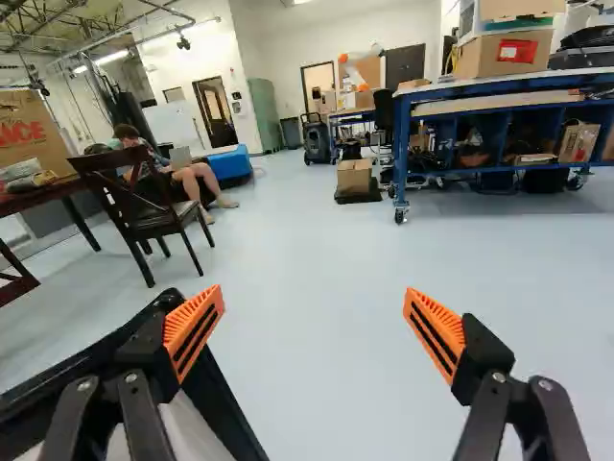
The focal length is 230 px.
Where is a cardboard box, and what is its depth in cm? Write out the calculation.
Position in the image: (514, 52)
Endpoints: (501, 33), (505, 74)
Span in the image = sqrt((505 - 501)^2 + (74 - 33)^2) = 41 px
Real span ≈ 22.8 cm
Depth = focal length * real span / span in the image = 230 * 22.8 / 41 = 127.9 cm
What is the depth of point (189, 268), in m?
1.76
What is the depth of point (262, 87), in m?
6.39
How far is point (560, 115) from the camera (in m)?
1.55
